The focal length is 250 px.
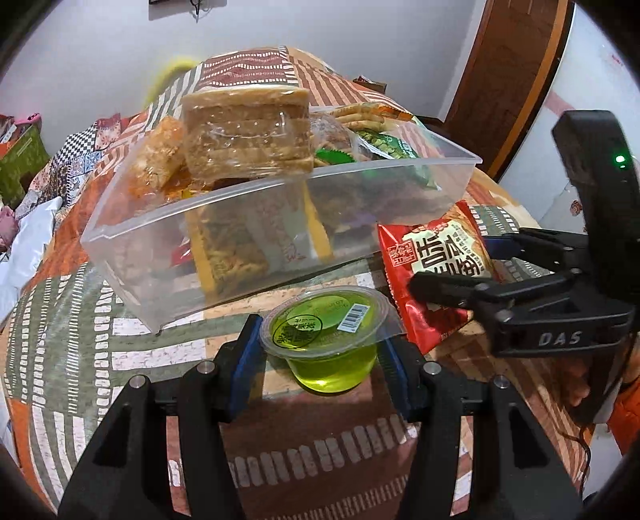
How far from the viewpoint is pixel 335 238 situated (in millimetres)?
143

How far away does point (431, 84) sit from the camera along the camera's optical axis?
1.513m

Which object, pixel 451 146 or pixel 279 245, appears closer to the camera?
pixel 279 245

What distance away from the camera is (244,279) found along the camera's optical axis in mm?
135

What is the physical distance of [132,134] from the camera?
11.51 inches

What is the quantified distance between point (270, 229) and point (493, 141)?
6.686 ft

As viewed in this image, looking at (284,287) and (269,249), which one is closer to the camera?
(269,249)

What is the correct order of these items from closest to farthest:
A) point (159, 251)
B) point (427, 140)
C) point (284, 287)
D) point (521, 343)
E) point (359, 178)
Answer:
point (521, 343)
point (159, 251)
point (359, 178)
point (284, 287)
point (427, 140)

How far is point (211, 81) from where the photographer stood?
336 millimetres

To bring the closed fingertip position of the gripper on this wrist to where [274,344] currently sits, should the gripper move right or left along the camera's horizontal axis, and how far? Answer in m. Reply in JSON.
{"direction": "left", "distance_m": 0.020}

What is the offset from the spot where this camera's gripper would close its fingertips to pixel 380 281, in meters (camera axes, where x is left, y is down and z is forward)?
(-0.040, -0.020, 0.029)

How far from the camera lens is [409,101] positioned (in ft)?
5.362

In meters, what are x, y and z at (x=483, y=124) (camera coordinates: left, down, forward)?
(-1.280, -1.060, 1.410)

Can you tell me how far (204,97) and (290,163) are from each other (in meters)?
0.047

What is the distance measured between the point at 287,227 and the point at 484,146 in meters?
2.077

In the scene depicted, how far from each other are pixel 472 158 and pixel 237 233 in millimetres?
175

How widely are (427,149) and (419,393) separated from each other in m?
0.205

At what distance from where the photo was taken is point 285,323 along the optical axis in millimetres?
110

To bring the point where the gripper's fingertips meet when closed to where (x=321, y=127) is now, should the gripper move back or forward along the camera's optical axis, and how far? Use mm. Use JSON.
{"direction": "forward", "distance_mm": 23}

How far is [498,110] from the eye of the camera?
1224 mm

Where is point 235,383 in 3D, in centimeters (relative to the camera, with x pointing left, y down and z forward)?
(3.0, 4.3, 7.3)

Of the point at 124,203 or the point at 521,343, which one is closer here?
the point at 521,343

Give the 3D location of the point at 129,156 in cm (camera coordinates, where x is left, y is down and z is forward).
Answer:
(14.1, -7.5, 12.8)

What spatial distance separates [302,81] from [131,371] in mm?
490

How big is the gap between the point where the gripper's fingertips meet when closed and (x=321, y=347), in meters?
0.037

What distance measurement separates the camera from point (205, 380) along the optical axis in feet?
0.224

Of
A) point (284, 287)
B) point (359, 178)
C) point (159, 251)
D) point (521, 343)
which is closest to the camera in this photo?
point (521, 343)
